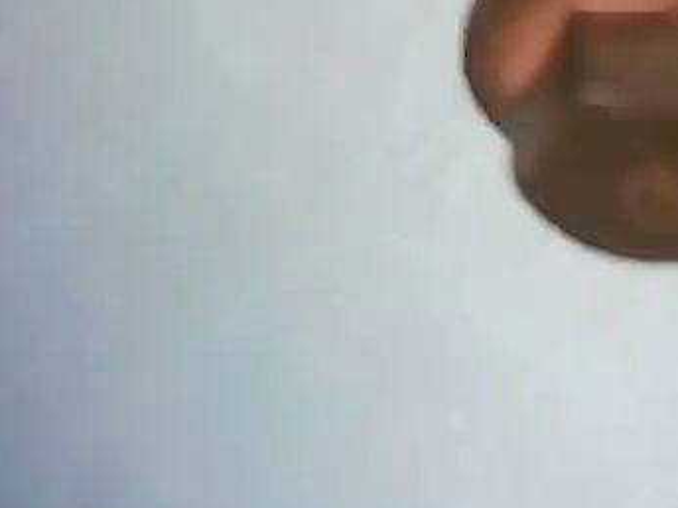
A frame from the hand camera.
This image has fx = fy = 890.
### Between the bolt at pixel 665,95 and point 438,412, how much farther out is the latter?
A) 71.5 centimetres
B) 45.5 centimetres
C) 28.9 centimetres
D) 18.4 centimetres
D)

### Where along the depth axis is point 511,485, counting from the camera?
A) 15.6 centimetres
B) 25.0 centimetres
B)

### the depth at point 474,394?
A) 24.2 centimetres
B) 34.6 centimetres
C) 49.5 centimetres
A)

